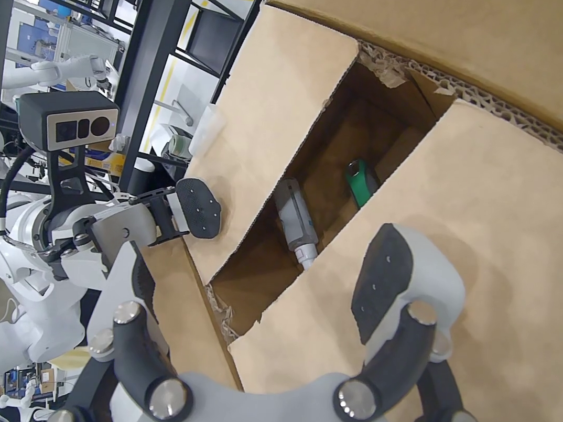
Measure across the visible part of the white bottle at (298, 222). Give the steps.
Real size ≈ 3.6 cm
Edges: (283, 228), (310, 219)
Apparent size = √((310 − 283)² + (228 − 219)²) = 28 px
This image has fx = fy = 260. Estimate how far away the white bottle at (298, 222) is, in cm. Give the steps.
Depth = focal length × real size ÷ apparent size = 260 × 3.6 ÷ 28 = 33.4 cm
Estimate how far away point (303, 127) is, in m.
0.16
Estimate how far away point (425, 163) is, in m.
0.11
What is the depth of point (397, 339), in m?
0.07
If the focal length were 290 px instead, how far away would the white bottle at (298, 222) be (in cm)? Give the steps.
Depth = focal length × real size ÷ apparent size = 290 × 3.6 ÷ 28 = 37.3 cm
